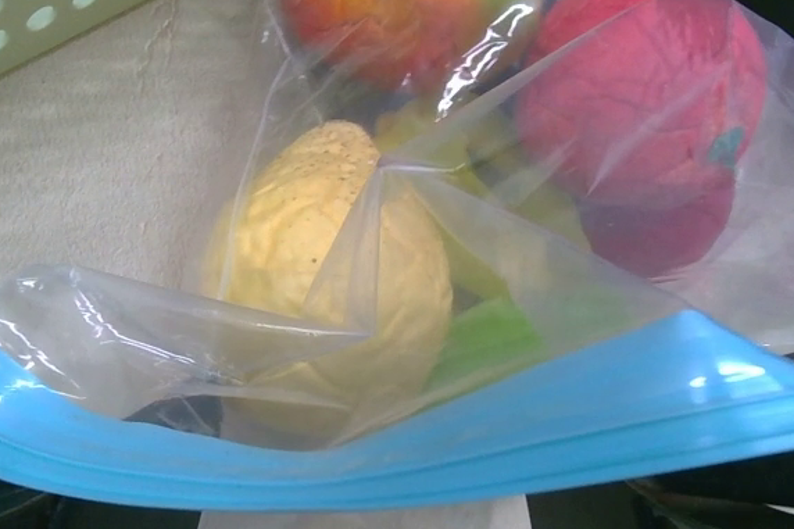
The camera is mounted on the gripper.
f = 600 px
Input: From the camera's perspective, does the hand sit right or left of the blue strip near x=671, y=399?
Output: Left
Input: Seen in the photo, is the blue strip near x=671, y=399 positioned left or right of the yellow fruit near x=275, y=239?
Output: Right
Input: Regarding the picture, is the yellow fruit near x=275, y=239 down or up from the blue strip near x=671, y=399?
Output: Up
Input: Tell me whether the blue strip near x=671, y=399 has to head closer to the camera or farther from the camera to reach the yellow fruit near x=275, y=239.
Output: Farther
